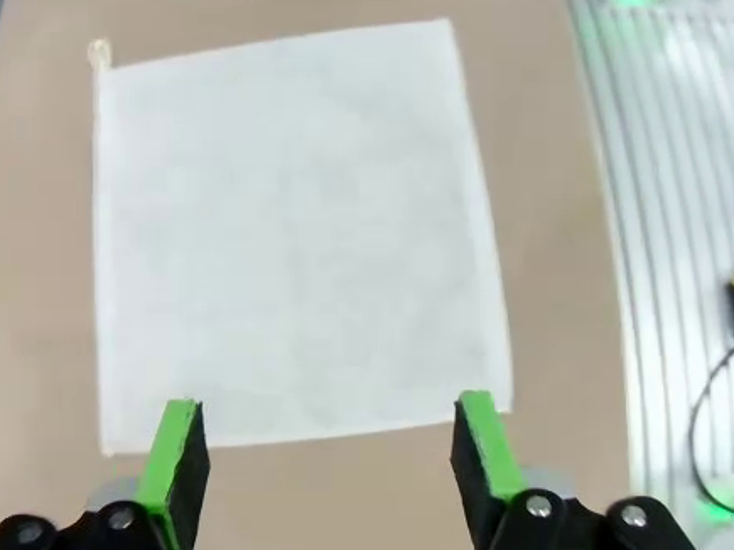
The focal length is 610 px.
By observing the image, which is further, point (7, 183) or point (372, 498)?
point (7, 183)

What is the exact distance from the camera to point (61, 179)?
1.674 feet

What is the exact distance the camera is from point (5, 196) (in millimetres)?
507

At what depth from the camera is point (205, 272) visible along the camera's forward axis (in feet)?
1.62

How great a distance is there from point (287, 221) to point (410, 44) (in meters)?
0.20

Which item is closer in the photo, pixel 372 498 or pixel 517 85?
pixel 372 498

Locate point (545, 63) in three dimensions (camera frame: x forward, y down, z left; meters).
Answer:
(0.531, -0.195, -0.168)

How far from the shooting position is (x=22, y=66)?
1.756 ft

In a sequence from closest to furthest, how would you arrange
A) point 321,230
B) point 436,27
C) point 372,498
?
point 372,498 → point 321,230 → point 436,27

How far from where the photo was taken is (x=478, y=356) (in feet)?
1.58

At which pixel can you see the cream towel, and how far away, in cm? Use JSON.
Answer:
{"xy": [301, 231], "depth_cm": 49.9}

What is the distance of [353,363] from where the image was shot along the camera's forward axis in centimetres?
48.0

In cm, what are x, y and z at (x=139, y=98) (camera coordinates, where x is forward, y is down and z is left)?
(52.3, -16.3, 20.9)

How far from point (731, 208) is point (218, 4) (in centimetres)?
62.6

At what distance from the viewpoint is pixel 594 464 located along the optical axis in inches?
18.33

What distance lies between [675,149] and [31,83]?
724mm

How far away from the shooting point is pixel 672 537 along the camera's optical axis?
9.0 centimetres
